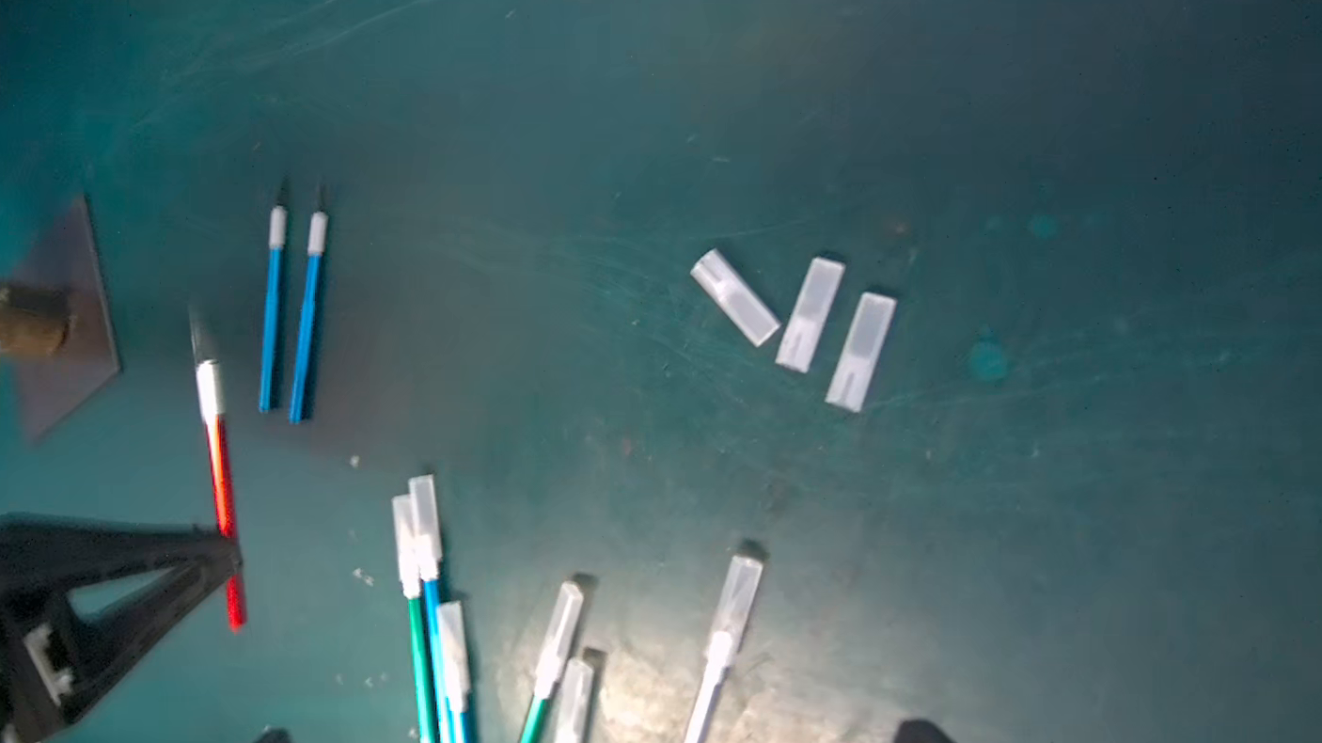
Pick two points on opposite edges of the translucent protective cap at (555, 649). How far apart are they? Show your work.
True span ≈ 5.5 cm
Endpoints: (542, 698), (574, 582)
Span in the image = sqrt((574 - 542)^2 + (698 - 582)^2) = 120 px
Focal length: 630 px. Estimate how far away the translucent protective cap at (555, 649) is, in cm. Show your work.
Depth = focal length * true span / span in the image = 630 * 5.5 / 120 = 28.9 cm
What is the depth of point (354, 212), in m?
0.361
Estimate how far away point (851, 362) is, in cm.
24.0
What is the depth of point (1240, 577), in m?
0.192
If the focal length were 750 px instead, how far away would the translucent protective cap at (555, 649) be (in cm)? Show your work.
Depth = focal length * true span / span in the image = 750 * 5.5 / 120 = 34.4 cm
